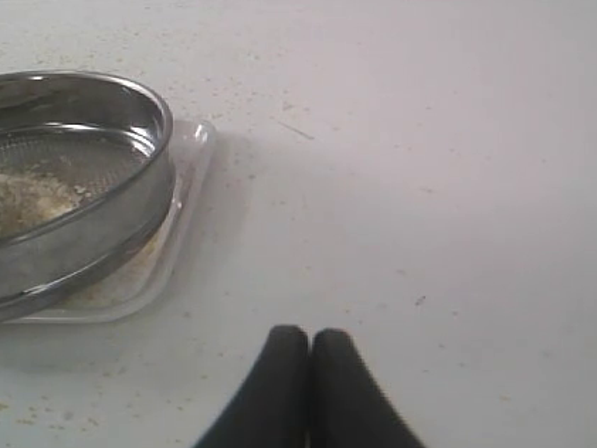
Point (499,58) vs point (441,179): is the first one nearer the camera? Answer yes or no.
No
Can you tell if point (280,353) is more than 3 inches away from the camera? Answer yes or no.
Yes
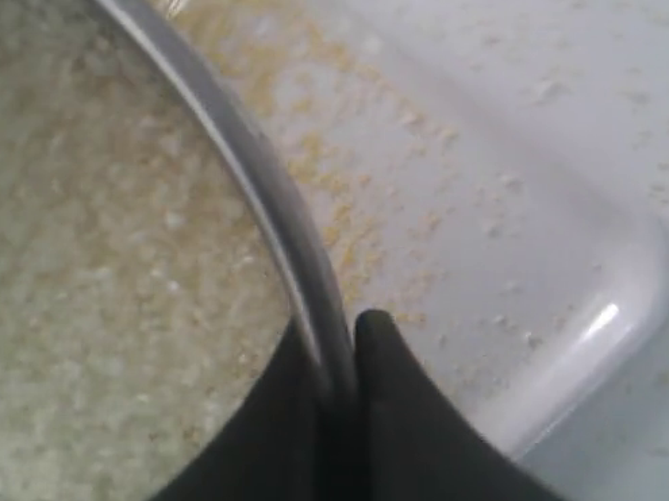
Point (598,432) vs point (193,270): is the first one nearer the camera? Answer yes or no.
No
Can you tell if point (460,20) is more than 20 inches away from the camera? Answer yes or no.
No
